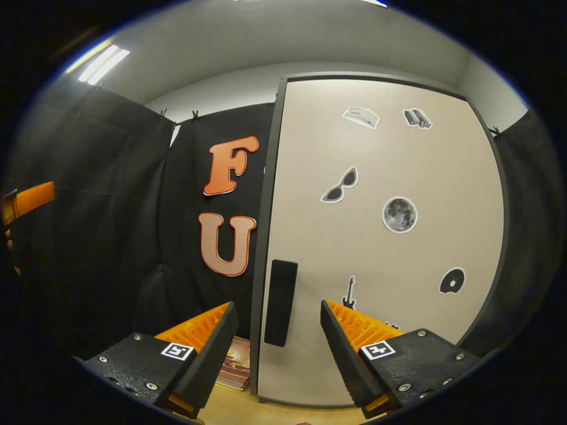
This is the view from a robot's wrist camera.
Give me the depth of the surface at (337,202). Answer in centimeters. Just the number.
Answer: 23.7
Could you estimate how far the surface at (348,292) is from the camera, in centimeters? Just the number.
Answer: 21.9
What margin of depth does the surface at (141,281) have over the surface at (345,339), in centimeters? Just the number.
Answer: 47.6
